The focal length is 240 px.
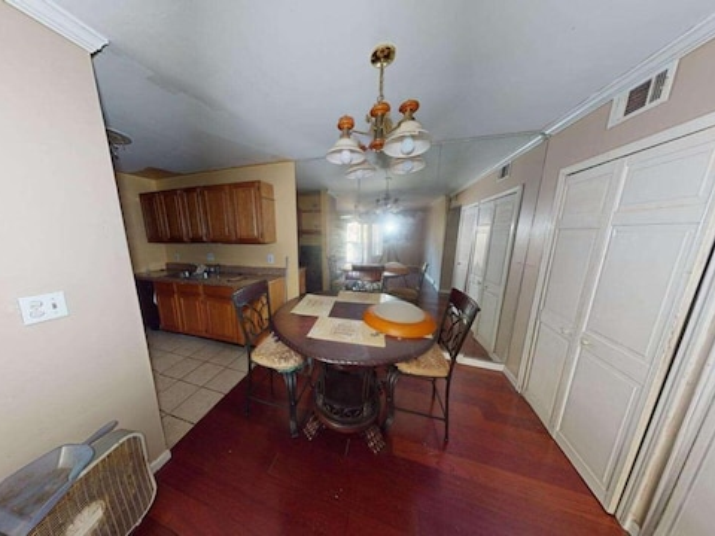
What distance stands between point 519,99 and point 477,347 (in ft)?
8.11

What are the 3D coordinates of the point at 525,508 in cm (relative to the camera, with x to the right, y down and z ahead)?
(87, 132, 148)

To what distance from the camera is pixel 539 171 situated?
2.32 meters

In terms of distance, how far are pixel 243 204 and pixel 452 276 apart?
4.29m

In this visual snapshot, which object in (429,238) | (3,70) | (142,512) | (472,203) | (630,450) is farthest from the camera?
(429,238)

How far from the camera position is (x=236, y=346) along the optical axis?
2.80m

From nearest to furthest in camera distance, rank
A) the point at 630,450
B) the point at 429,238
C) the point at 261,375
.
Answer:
the point at 630,450, the point at 261,375, the point at 429,238

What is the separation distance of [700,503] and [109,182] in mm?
2993

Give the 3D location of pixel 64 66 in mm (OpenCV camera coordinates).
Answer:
(-1294, -881, 853)

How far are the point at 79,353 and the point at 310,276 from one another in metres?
3.50

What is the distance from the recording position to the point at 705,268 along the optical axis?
124 cm

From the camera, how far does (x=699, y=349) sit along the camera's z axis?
1241 millimetres

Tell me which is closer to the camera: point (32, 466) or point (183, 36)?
point (32, 466)

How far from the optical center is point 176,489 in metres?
1.25

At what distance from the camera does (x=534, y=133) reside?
2301mm

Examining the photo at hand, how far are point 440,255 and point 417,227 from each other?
5.90ft

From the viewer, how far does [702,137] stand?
1.26m

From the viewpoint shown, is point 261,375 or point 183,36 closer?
point 183,36

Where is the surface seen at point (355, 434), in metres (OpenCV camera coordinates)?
(-0.07, 1.22, 1.77)

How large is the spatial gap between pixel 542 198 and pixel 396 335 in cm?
176

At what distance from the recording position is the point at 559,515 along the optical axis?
1.47 m

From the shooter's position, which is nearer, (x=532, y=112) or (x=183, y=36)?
(x=183, y=36)

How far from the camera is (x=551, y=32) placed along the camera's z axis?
121cm
